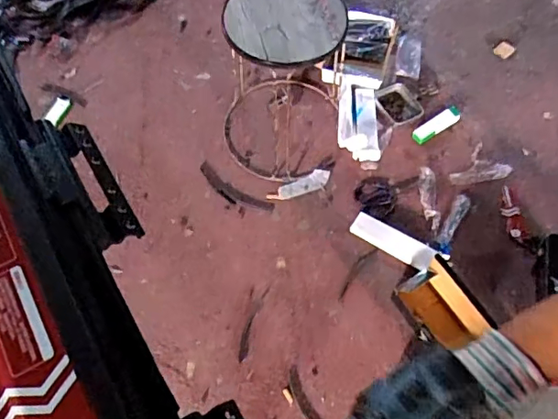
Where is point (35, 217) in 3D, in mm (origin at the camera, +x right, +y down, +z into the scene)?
(-185, 6, 416)

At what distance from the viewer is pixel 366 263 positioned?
4.746 ft

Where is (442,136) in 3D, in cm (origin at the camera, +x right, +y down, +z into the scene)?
(52.1, -23.4, 167.8)

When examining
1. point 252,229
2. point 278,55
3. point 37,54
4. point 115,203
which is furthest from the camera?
point 37,54

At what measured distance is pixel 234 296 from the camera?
1418 mm

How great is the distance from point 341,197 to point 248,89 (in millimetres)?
469

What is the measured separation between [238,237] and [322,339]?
0.37m

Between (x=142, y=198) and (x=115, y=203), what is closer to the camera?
(x=115, y=203)

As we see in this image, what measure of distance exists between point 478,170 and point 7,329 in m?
1.49

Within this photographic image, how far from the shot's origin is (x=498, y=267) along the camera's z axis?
1443 millimetres

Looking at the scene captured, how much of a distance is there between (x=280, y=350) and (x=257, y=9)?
2.687 feet

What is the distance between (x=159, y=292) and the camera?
1.44m

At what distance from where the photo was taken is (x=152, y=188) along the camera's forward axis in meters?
1.57

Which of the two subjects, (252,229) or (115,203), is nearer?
(115,203)

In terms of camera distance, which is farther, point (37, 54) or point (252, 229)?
point (37, 54)

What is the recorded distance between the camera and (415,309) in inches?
53.70

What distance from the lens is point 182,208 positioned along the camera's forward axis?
154.7cm

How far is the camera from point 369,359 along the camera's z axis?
133.6 centimetres

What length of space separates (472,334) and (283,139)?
754mm

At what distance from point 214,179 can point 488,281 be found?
826mm

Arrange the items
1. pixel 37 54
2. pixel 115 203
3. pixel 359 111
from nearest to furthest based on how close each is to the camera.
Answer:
pixel 115 203
pixel 359 111
pixel 37 54

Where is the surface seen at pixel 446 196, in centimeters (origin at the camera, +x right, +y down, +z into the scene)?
(48.9, -3.7, 153.9)

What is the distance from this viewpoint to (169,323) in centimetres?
139.0
